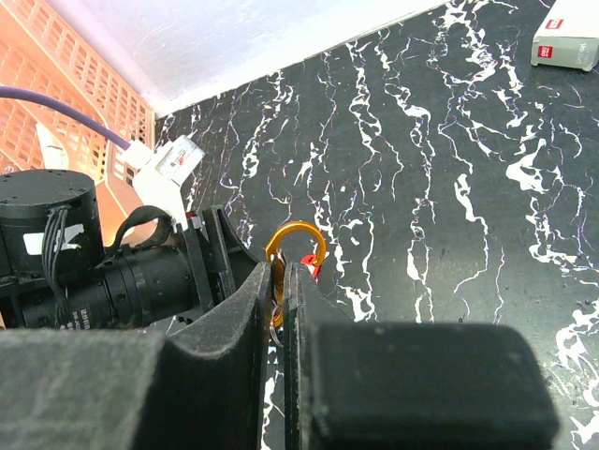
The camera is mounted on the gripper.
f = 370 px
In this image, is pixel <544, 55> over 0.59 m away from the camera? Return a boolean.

False

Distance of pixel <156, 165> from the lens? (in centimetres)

Around 27.2 cm.

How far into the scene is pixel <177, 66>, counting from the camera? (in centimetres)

The depth is 60.8 cm.

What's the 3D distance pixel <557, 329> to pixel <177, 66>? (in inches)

I get 24.6 in.

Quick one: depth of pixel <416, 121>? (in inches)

16.0 in.

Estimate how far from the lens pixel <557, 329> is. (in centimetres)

About 26.2 cm from the camera.

